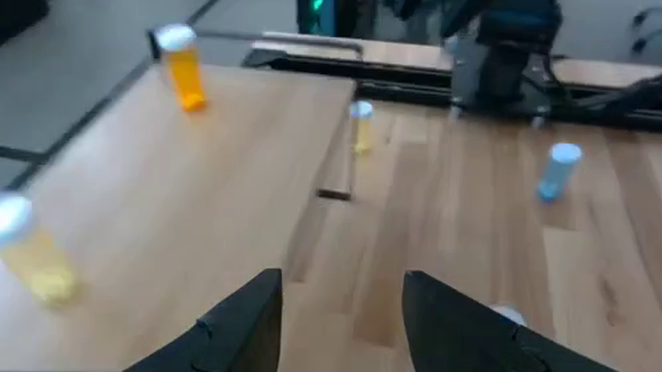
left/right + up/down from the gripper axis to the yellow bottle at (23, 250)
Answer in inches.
left 5.8in; down 1.2in

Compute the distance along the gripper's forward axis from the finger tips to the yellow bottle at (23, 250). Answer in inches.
about 3.5in

